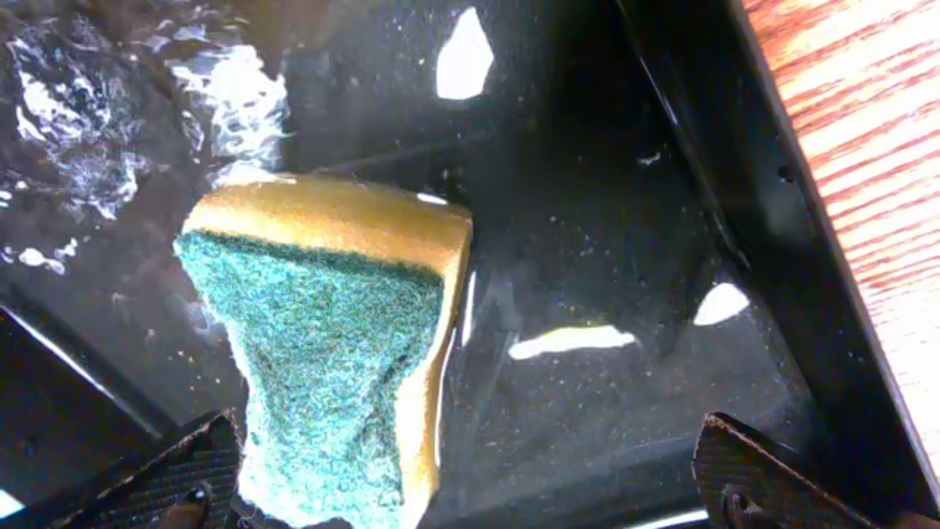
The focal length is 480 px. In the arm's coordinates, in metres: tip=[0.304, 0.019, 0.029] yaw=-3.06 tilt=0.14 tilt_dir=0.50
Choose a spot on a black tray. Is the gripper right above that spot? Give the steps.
Black tray: pixel (617, 175)
Spot straight below the gripper: (483, 331)
Offset right in the picture ≈ 0.028 m
Offset up in the picture ≈ 0.044 m
Picture right, in the arm's axes = (cos(yaw), sin(yaw)) = (cos(-3.06), sin(-3.06)) = (-0.997, -0.082)
Picture up, in the arm's axes = (-sin(yaw), cos(yaw)) = (0.082, -0.997)
Move = offset right × picture right + offset up × picture up = 0.028 × (-0.997, -0.082) + 0.044 × (0.082, -0.997) = (-0.024, -0.046) m
Goal = tip + move = (0.304, 0.019) + (-0.024, -0.046) = (0.280, -0.027) m
Distance to move = √((-0.024)² + (-0.046)²) = 0.052 m
Lined up (within 0.02 m)? 0.052 ≥ 0.02, so no
